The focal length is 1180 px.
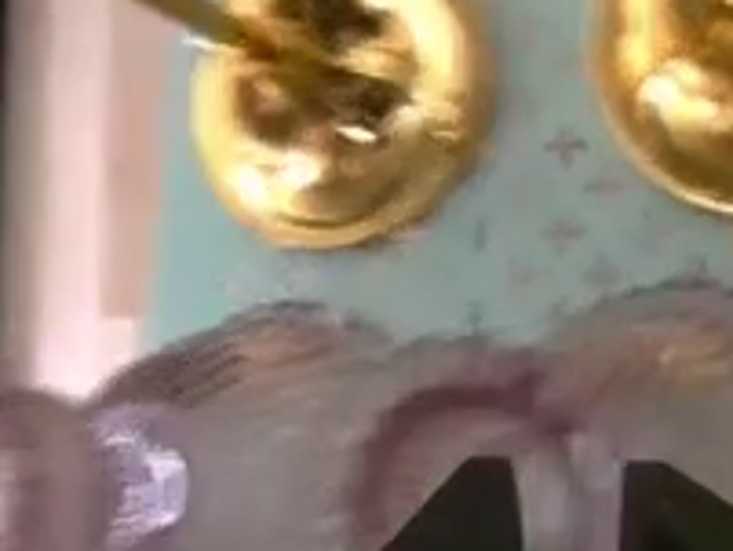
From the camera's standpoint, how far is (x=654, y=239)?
20.5cm

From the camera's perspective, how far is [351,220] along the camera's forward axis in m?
0.229

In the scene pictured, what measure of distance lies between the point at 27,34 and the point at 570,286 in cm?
33.4

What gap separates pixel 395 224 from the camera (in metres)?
0.226

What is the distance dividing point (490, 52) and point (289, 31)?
38 millimetres

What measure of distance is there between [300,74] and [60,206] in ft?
0.862

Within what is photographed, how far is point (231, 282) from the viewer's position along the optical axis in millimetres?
249

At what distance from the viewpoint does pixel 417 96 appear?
223 millimetres

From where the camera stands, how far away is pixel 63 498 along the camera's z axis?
6.31 inches

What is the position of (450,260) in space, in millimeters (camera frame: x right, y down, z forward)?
(16, -3, 224)

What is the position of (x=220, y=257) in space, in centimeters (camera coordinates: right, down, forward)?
(-3.0, -0.4, 25.1)

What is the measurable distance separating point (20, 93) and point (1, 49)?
0.072ft

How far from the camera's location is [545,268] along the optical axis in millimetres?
215

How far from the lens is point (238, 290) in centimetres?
24.7

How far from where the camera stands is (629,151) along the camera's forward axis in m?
0.205

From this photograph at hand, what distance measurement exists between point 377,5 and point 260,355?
0.237ft

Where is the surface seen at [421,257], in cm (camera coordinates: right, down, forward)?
(1.1, -0.3, 22.7)
